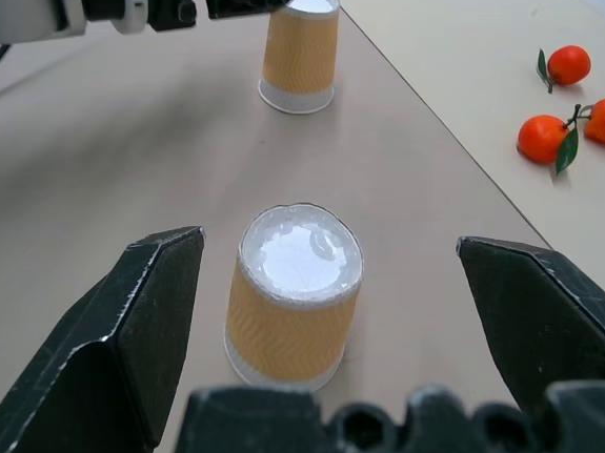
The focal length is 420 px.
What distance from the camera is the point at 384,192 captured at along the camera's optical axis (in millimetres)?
322

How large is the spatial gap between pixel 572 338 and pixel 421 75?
42.3 cm

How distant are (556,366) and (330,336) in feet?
0.402

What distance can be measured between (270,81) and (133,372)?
1.076ft

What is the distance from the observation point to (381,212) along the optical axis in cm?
30.8

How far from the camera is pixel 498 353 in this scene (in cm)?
8.6

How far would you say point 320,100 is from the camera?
1.199 ft

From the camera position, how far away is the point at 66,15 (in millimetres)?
231

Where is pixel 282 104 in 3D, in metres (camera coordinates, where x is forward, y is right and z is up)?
(0.360, -0.017, 0.106)

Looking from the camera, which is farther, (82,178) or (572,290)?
(82,178)

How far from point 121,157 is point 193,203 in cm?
7.0

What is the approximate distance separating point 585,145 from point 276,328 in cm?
37.3

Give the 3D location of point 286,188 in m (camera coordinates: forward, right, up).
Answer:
(0.311, -0.011, 0.028)

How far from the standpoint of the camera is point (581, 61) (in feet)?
1.415

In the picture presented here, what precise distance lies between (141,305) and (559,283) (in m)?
0.067

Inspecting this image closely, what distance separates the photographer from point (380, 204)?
0.314m

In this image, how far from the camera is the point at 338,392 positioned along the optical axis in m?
0.222

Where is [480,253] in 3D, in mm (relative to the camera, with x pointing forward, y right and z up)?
(92, 40, -6)

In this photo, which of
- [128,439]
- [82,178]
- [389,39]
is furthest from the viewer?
[389,39]

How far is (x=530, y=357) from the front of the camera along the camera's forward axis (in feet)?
0.245

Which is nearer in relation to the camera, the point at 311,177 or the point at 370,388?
the point at 370,388

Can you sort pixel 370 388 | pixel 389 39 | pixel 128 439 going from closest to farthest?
pixel 128 439 → pixel 370 388 → pixel 389 39

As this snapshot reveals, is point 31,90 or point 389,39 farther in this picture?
point 389,39
